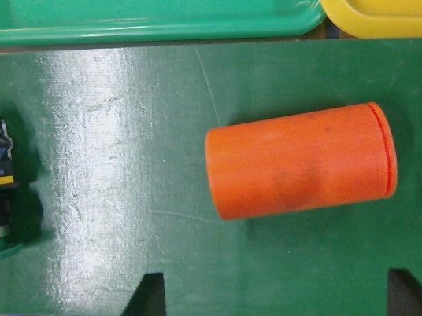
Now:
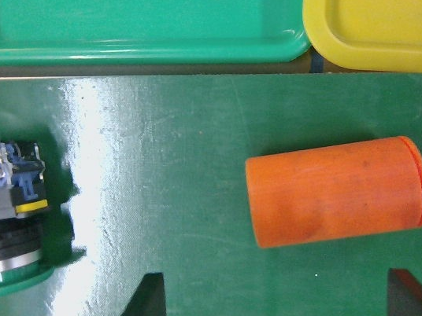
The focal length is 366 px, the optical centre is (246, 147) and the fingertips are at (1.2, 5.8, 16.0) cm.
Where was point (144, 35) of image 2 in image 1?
[154, 13]
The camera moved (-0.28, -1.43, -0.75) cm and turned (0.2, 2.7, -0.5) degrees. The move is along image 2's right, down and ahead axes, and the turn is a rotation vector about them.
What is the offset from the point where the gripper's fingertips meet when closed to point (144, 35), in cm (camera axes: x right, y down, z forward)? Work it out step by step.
Same point in image 1: (154, 13)
Lens distortion: small
With the camera's turn undone = (154, 13) rotated by (-0.2, -2.7, 0.5) degrees = (137, 12)
Parallax in y = 12 − 35 = -23 px
Pixels from centre = 12 − 147 = -135 px
Depth = (focal length × move down − pixels from centre × move ahead) / parallax = (366 × (-1.43) − (-135) × (-0.75)) / (-23) = (-523.38 − 101.25) / (-23) = -624.63 / (-23) = 27.2 cm
Right of the camera = (x − centre x) × depth / focal length = (144 − 246) × 27.2 / 366 = -7.6 cm
Down from the camera = (y − centre y) × depth / focal length = (35 − 147) × 27.2 / 366 = -8.3 cm
From the fingertips = (right, down, depth) − fingertips = (-7.6, -8.3, 27.2) − (1.2, 5.8, 16.0) = (-8.8, -14.1, 11.2) cm
Would closing now pinch that exact spot? no
